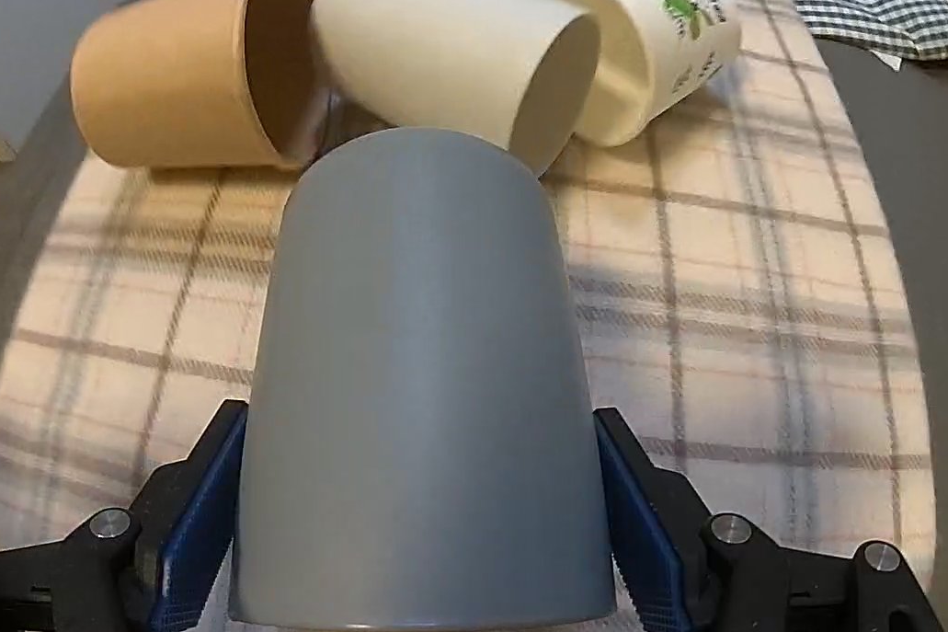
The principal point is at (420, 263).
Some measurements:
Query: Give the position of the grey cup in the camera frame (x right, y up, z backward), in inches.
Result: [0.0, -0.9, -3.3]
